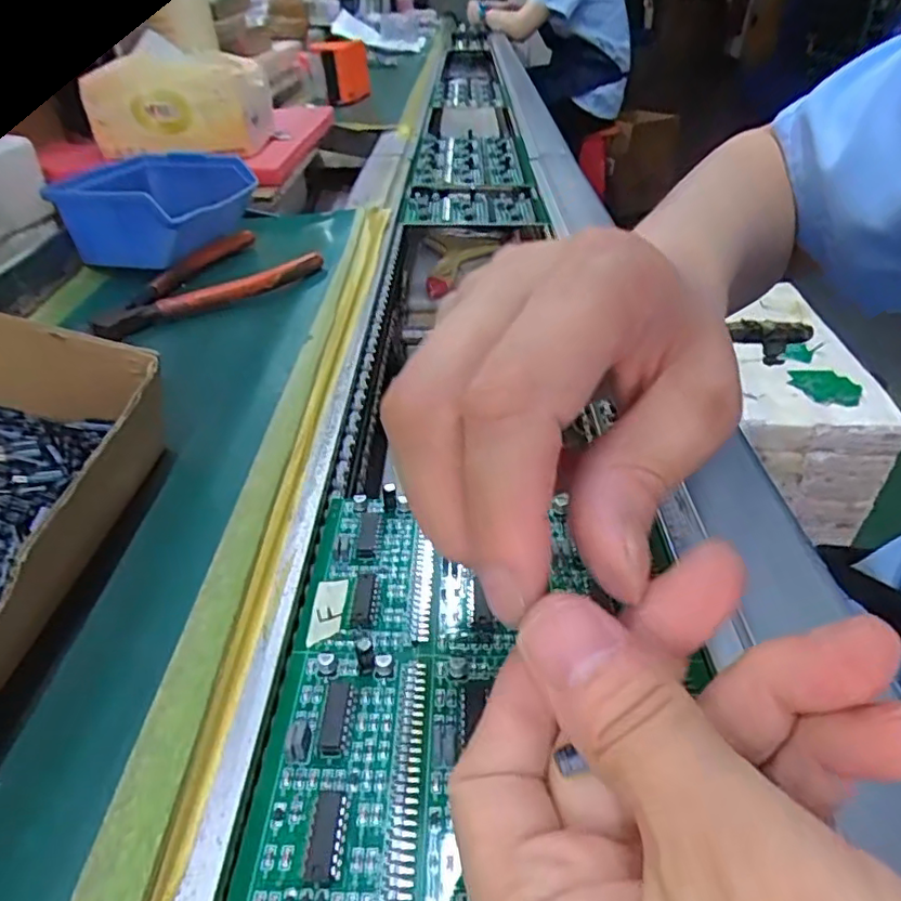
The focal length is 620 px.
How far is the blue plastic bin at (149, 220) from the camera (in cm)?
40.7
